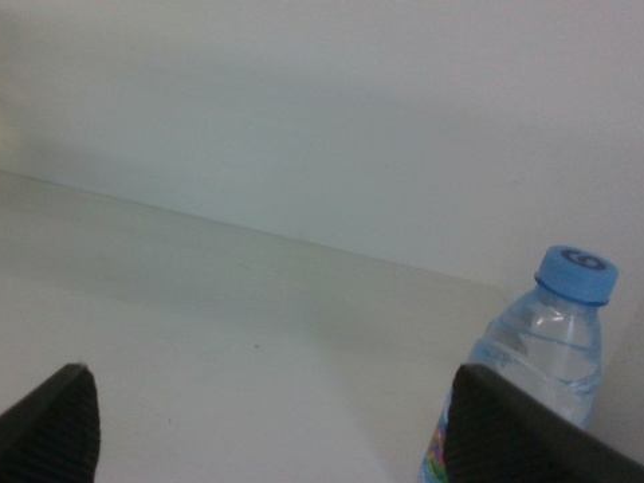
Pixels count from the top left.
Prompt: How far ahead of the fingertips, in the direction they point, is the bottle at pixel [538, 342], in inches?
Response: About 5.5 in, forward only.

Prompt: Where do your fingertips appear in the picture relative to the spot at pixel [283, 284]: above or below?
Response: In the picture, the fingertips are below the spot at pixel [283, 284].

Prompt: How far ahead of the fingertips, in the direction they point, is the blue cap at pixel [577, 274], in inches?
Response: About 5.2 in, forward only.

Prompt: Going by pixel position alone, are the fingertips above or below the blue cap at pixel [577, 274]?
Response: In the 2D image, the fingertips are below the blue cap at pixel [577, 274].

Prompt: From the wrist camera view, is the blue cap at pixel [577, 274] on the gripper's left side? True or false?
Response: false

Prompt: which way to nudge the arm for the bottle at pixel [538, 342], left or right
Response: The bottle at pixel [538, 342]? right.

